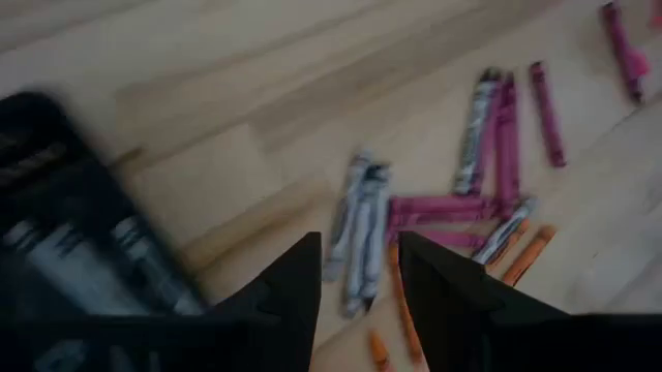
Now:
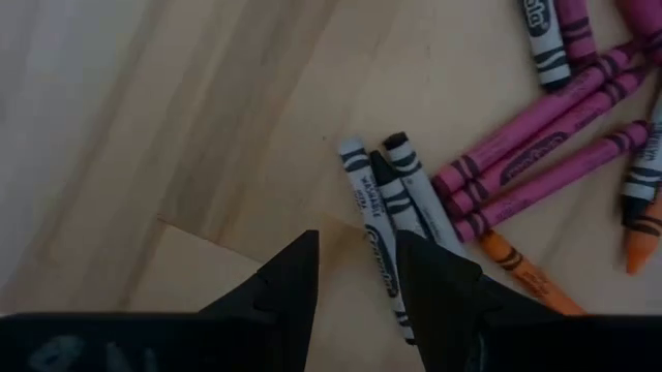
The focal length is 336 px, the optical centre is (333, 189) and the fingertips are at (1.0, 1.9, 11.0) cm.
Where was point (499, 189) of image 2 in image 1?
[413, 225]
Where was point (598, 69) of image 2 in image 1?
[478, 199]
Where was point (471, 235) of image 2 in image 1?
[389, 239]
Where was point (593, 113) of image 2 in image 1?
[468, 217]
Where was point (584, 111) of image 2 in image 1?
[465, 213]
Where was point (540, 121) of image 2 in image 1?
[446, 204]
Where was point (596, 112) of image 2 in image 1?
[469, 217]
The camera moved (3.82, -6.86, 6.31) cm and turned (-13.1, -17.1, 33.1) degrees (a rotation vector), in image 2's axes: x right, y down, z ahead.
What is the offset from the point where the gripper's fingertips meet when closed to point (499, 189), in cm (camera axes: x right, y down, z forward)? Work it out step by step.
In image 1: (413, 225)
Lens distortion: small
With the camera's turn undone = (413, 225) rotated by (13.1, 17.1, -33.1) degrees = (513, 63)
Shift in y = 63 − 189 = -126 px
Pixels from centre = 63 − 189 = -126 px
Depth = (focal length × move down − pixels from centre × move ahead) / shift = (336 × (-6.86) − (-126) × 6.31) / (-126) = (-2304.96 − (-795.06)) / (-126) = -1509.9 / (-126) = 12.0 cm
Right of the camera = (x − centre x) × depth / focal length = (499 − 333) × 12.0 / 336 = 5.9 cm
Down from the camera = (y − centre y) × depth / focal length = (189 − 189) × 12.0 / 336 = 0.0 cm
Offset = (right, down, depth) − fingertips = (5.9, 0.0, 12.0) − (1.0, 1.9, 11.0) = (4.9, -1.9, 1.0) cm
Between the fingers? no
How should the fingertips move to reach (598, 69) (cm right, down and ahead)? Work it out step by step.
In image 1: (478, 199)
Lens distortion: small
With the camera's turn undone = (478, 199) rotated by (13.1, 17.1, -33.1) degrees = (577, -18)
Shift in y = -18 − 69 = -87 px
Pixels from centre = -18 − 189 = -207 px
Depth = (focal length × move down − pixels from centre × move ahead) / shift = (336 × (-6.86) − (-207) × 6.31) / (-87) = (-2304.96 − (-1306.17)) / (-87) = -998.79 / (-87) = 11.5 cm
Right of the camera = (x − centre x) × depth / focal length = (598 − 333) × 11.5 / 336 = 9.1 cm
Down from the camera = (y − centre y) × depth / focal length = (69 − 189) × 11.5 / 336 = -4.1 cm
Offset = (right, down, depth) − fingertips = (9.1, -4.1, 11.5) − (1.0, 1.9, 11.0) = (8.1, -6.0, 0.5) cm
Between the fingers? no
